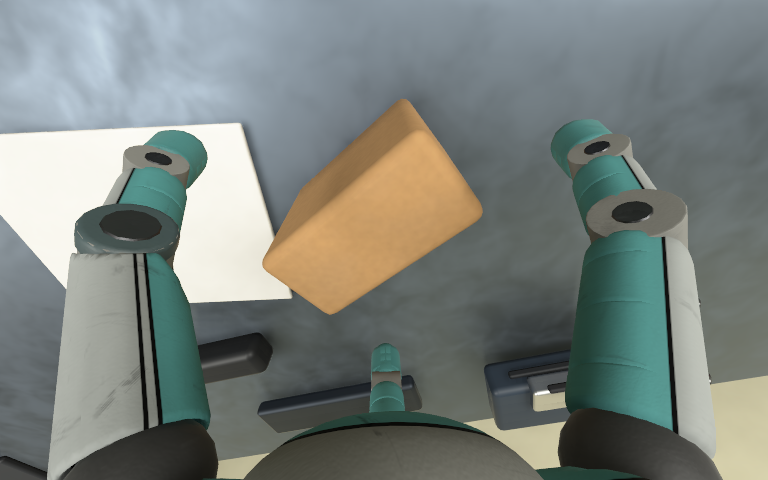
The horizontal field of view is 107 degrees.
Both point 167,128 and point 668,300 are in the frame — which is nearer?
point 668,300

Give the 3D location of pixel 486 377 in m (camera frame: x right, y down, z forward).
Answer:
(0.150, 0.201, 0.419)

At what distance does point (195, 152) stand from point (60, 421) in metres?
0.106

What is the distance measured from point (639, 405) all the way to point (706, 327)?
599 mm

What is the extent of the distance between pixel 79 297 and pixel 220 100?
24.4 centimetres

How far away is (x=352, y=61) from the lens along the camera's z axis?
23.8 centimetres

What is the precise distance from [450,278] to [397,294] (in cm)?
7.3

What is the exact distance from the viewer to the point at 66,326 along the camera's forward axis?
0.061m

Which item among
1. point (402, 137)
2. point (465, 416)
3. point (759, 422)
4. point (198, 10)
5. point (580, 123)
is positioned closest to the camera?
point (580, 123)

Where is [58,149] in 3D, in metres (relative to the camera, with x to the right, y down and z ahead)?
(-0.302, -0.084, 0.267)

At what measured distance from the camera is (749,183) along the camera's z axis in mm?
306

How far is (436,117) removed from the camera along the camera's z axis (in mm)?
263

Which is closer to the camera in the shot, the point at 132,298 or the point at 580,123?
the point at 132,298

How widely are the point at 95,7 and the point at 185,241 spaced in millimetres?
208

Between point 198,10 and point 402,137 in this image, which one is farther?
point 198,10

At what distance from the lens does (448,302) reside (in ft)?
1.299

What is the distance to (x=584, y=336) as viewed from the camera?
65 mm

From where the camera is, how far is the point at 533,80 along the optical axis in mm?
248

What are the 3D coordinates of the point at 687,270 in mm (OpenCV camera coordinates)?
(70, 7, 66)

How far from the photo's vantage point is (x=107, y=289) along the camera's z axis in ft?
0.211

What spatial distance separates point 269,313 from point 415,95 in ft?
1.089

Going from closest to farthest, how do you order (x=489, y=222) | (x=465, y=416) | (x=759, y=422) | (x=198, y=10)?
(x=198, y=10)
(x=489, y=222)
(x=465, y=416)
(x=759, y=422)

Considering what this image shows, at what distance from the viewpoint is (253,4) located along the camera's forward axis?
0.217 m
